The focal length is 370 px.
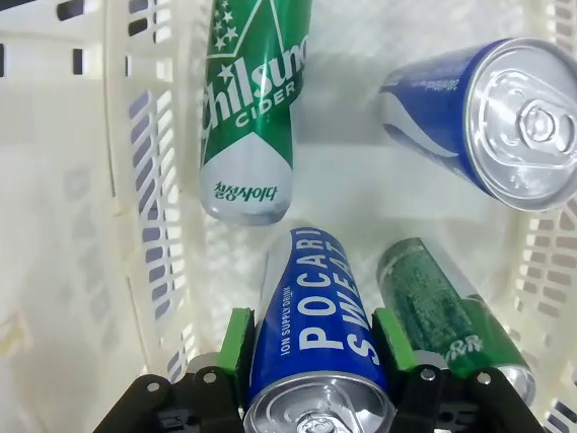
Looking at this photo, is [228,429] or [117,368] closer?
[228,429]

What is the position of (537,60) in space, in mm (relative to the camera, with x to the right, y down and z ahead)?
(73, -47, 84)

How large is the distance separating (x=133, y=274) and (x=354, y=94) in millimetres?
157

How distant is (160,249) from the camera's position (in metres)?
0.195

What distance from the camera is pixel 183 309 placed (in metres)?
0.230

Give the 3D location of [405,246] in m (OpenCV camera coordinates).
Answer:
(0.076, 0.019, 0.230)

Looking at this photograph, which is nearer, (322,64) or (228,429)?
(228,429)

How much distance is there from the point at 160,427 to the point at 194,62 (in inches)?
7.70

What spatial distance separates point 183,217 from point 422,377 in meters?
0.179

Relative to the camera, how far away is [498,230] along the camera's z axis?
0.231m

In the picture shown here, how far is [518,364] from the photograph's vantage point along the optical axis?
125 mm

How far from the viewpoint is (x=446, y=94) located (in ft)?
0.324

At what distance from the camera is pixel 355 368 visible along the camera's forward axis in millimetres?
101

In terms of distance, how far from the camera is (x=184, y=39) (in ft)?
0.657

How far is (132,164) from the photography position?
0.513 feet

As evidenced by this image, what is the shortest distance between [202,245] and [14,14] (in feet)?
0.632

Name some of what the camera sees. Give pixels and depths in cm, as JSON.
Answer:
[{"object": "green Chilsung Cider can", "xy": [249, 93], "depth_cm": 16.6}, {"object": "blue Pocari Sweat can", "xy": [315, 336], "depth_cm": 11.5}]

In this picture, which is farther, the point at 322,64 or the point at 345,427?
the point at 322,64
